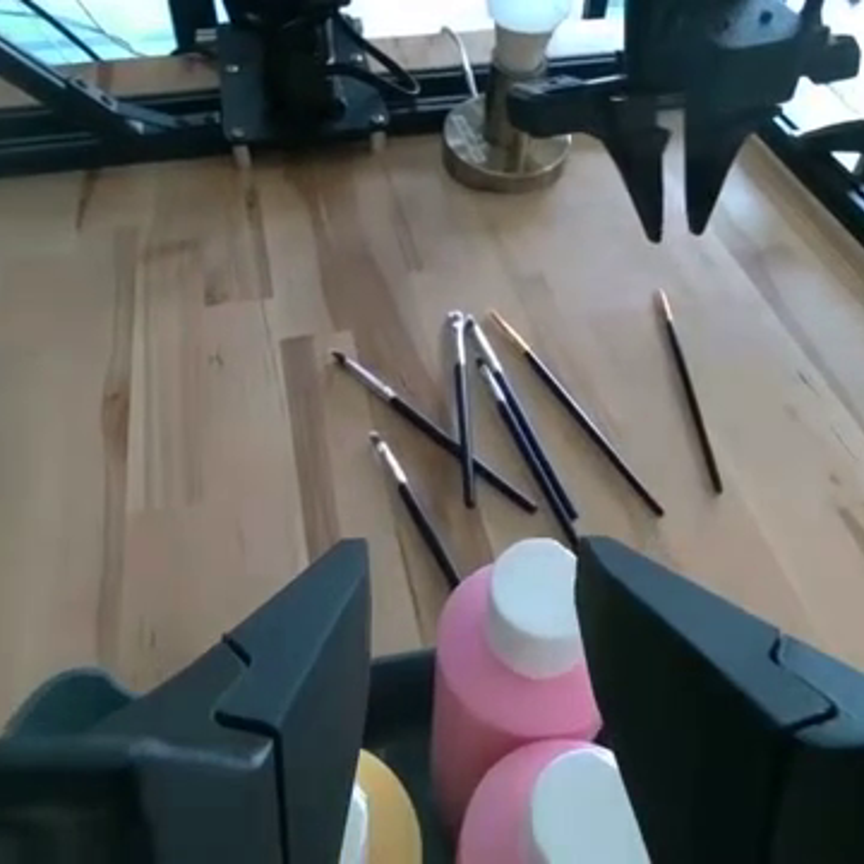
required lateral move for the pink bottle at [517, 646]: right
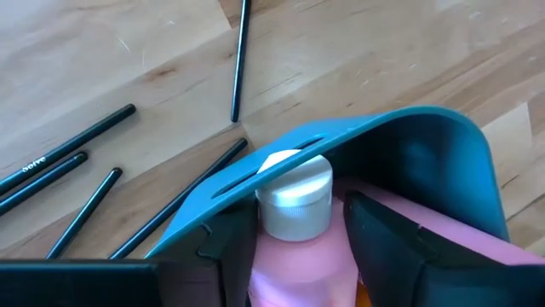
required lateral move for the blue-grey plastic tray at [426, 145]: right
